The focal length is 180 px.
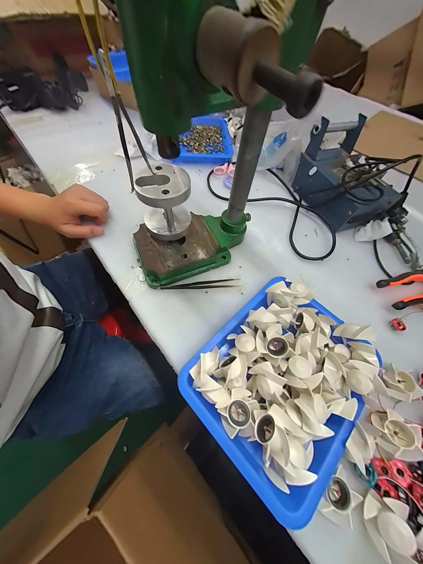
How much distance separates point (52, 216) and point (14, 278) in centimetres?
11.8

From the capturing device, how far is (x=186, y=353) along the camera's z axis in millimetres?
241

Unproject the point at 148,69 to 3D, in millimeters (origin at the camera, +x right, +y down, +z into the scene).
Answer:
(-44, -146, 123)

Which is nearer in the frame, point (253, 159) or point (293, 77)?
point (293, 77)

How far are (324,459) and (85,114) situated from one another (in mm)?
916

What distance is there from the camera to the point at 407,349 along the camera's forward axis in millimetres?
268

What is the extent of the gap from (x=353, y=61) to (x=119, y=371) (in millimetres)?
2303

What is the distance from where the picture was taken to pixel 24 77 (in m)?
0.55

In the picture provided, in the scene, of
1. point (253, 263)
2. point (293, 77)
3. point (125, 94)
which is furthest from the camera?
point (125, 94)

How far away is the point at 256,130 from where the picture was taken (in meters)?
0.19

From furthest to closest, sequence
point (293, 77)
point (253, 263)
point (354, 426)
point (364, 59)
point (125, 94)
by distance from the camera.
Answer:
1. point (364, 59)
2. point (125, 94)
3. point (253, 263)
4. point (354, 426)
5. point (293, 77)

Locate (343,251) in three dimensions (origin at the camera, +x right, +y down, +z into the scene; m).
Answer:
(0.254, -0.059, 0.343)

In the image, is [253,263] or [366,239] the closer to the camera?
[253,263]

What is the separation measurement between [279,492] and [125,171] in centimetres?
59.6

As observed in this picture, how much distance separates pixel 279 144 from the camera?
410 millimetres

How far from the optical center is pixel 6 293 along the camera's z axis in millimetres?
232

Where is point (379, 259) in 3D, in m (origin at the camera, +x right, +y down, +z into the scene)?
(0.320, -0.043, 0.339)

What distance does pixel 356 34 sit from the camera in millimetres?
1088

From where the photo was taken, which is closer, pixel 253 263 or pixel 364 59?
pixel 253 263

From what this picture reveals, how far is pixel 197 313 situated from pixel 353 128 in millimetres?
481

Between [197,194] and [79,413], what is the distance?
510 millimetres

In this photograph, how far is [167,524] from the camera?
8.21 inches

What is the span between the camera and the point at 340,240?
354 mm
